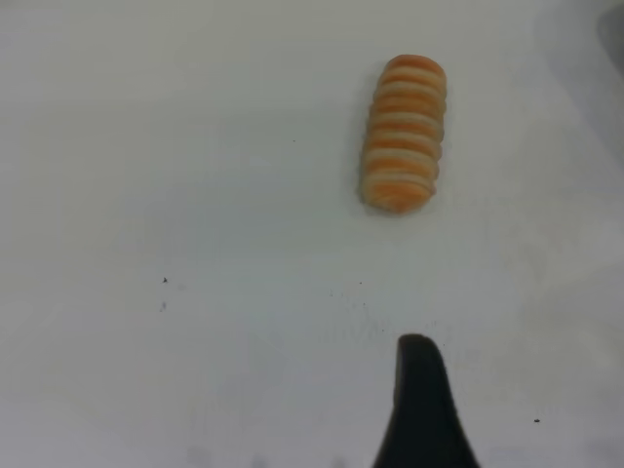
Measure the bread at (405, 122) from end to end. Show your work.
Physical size ~ 13.3 cm
Edge pixels: (392, 213), (415, 55)
Size in the image = sqrt((415 - 392)**2 + (213 - 55)**2) = 160 px
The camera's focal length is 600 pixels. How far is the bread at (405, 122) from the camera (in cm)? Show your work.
Distance from the camera = focal length * physical size / size in the image = 600 * 13.3 / 160 = 49.9 cm
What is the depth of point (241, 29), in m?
0.57
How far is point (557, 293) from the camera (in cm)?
47.6
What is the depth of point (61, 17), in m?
0.56
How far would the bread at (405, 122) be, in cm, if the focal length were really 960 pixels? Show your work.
Distance from the camera = focal length * physical size / size in the image = 960 * 13.3 / 160 = 79.8 cm
